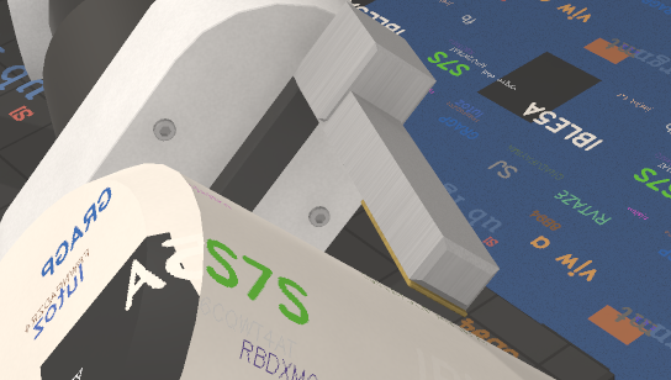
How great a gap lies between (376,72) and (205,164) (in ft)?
0.179

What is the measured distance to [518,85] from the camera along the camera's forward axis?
88.39 inches

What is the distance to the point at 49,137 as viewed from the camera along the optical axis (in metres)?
0.875

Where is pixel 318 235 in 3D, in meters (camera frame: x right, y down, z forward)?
(-0.004, 0.011, 0.388)

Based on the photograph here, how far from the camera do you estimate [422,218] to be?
293 mm

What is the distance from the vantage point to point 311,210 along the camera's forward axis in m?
0.384

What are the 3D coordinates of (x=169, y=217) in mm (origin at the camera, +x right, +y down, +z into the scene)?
(-25, 4, 248)

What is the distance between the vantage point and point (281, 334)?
244 millimetres

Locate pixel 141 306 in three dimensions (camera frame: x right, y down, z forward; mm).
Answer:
(-28, 17, 236)

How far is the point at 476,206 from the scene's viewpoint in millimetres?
2051

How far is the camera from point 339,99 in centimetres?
33.7

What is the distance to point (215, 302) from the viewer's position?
238mm

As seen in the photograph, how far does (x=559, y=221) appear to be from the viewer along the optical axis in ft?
6.600
